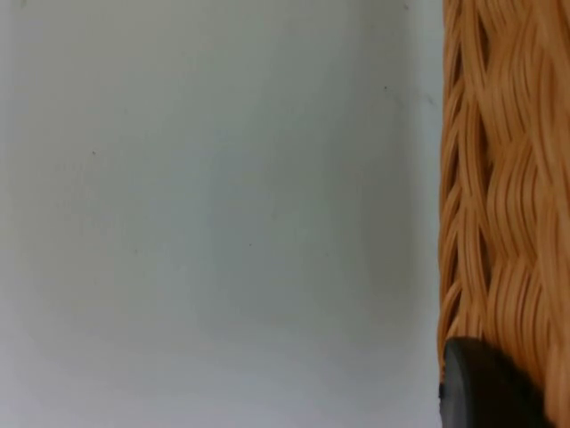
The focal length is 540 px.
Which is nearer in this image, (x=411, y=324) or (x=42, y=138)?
(x=42, y=138)

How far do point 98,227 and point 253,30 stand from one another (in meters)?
0.137

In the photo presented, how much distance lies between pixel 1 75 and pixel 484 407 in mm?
243

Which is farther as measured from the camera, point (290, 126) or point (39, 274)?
point (290, 126)

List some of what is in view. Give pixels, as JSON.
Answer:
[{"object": "basket", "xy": [502, 179]}]

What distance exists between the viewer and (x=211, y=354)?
27.6 centimetres

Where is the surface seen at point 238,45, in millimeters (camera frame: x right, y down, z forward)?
(-27, -97, 300)

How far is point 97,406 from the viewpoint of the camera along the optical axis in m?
0.252

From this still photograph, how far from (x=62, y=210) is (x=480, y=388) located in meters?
0.204

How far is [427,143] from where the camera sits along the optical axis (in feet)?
1.127

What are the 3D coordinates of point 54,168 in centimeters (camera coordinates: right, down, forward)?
(-10.8, -2.5, 25.5)

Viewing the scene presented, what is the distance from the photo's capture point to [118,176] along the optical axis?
26.7 cm

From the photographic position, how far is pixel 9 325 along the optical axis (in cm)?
24.1

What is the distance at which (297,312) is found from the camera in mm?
298

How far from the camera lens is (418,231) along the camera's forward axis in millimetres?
338

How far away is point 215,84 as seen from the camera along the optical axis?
0.961 ft

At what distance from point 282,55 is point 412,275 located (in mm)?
151
